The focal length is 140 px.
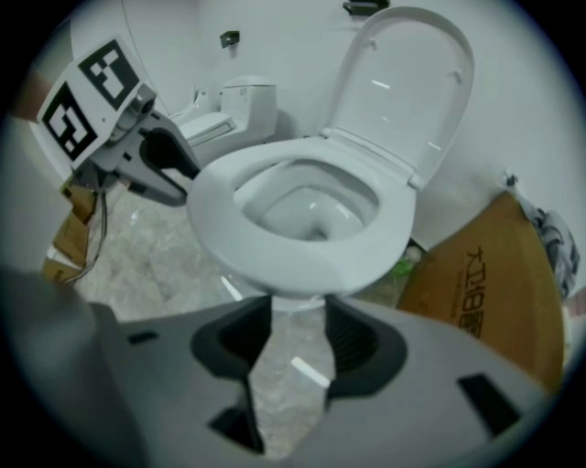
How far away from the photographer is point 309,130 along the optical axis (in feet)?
2.454

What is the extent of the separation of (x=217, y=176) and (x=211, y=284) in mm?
615

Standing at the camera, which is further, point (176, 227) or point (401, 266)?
point (176, 227)

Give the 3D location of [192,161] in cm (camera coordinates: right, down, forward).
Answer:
(-14.3, -9.6, 15.2)

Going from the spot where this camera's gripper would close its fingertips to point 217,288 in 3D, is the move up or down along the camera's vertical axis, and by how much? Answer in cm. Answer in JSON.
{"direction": "down", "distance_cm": 22.2}

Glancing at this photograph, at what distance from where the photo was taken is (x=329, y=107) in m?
0.366

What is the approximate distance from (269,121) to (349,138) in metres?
0.556

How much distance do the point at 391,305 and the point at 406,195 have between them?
0.584 meters

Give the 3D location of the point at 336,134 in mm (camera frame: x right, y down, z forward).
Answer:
(138, -328, 405)

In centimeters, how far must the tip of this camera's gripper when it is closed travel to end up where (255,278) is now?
3.0

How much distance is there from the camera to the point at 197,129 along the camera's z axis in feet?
1.660

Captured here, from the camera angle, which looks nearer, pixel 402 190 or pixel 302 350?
pixel 402 190

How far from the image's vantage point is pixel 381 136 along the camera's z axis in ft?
1.123

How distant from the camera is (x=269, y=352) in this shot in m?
0.451

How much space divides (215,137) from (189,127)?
0.603 feet

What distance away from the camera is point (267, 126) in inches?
27.47

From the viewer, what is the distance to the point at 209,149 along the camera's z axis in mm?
586

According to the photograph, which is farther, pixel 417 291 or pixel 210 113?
pixel 210 113

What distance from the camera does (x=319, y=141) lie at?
0.391 metres

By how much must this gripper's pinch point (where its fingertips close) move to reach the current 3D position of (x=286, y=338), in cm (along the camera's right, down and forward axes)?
(-3.5, 39.9, 37.8)

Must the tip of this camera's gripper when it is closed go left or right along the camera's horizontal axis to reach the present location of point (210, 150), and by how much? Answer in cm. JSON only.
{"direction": "left", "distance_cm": 44.3}

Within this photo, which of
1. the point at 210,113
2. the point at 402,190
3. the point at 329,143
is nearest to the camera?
the point at 402,190

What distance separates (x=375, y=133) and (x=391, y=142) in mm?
56

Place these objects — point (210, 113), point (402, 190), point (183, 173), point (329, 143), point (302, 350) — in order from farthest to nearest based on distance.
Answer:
point (210, 113) > point (302, 350) > point (329, 143) > point (402, 190) > point (183, 173)

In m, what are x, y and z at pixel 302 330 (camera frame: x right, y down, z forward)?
(0.027, 0.424, 0.505)

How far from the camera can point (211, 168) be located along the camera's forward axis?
16.8 cm

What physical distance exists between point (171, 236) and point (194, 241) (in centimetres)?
19.7
